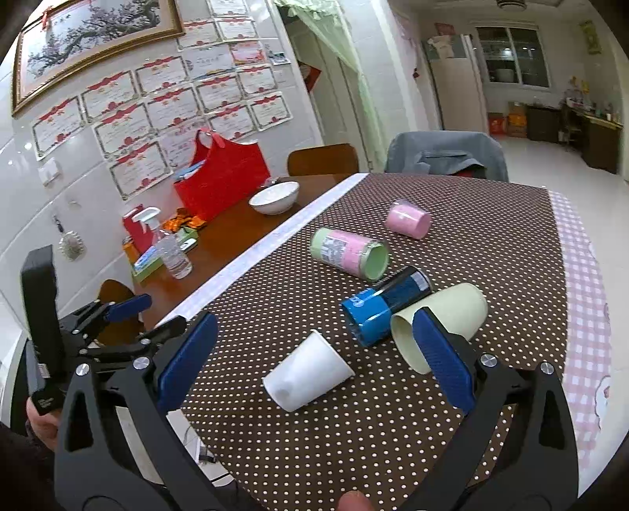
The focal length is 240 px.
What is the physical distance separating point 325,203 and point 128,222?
739 millimetres

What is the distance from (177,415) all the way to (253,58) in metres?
1.603

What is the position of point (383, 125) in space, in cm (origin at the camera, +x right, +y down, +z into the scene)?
(67.1, -115.7, 211.8)

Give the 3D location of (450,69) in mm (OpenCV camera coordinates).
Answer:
(1916, -2456, 2371)

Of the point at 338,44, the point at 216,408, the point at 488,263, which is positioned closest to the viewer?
the point at 216,408

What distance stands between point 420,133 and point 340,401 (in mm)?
963

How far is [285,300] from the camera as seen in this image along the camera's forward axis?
0.409 meters

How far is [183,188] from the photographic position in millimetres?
849

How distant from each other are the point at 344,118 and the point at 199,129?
1695 millimetres

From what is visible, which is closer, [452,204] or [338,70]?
[452,204]

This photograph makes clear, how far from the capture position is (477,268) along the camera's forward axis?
32.5 cm

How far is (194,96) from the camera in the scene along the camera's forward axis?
3.015ft

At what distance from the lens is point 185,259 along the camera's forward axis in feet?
1.971

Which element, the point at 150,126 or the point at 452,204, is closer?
the point at 452,204

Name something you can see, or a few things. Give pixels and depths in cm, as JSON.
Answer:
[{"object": "white paper cup", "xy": [308, 373], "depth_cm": 22.6}]

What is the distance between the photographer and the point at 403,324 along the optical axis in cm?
26.3

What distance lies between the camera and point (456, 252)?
37.1cm

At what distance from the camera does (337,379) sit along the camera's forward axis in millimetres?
230
